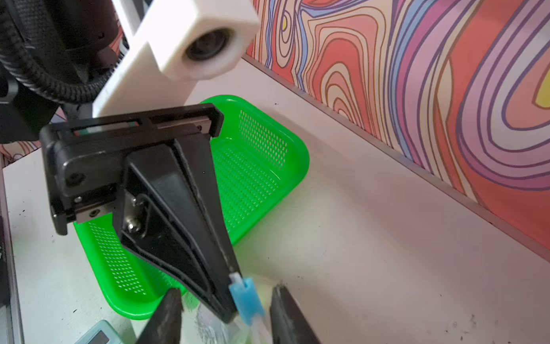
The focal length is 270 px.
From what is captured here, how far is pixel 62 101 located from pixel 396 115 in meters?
0.589

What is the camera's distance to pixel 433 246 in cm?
49.7

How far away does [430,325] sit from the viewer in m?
0.433

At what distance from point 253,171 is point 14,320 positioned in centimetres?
47.9

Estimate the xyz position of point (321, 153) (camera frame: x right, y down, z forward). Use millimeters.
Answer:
(93, -39, 602)

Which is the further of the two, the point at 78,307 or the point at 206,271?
the point at 78,307

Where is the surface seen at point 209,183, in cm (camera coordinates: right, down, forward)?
(-3.4, 0.5, 13.2)

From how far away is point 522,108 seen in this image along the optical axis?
442 millimetres

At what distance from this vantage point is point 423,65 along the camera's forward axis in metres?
0.499

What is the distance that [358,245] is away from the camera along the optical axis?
0.491 meters

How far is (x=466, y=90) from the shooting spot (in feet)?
1.562

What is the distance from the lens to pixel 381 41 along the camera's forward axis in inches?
20.66

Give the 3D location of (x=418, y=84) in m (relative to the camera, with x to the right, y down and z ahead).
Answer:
(0.249, -0.150, 0.523)

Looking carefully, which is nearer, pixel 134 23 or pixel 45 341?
pixel 134 23

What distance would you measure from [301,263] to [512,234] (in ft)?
1.140

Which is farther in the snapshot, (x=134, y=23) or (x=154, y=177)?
(x=154, y=177)

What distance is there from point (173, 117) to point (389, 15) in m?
0.486

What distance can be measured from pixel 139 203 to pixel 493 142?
54.9 centimetres

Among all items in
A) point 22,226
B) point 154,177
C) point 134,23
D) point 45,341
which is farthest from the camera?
point 22,226

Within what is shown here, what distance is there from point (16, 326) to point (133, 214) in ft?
1.569

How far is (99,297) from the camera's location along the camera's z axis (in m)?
0.418

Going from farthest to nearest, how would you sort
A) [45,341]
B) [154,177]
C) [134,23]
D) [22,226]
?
[22,226] → [45,341] → [154,177] → [134,23]

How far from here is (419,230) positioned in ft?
1.677
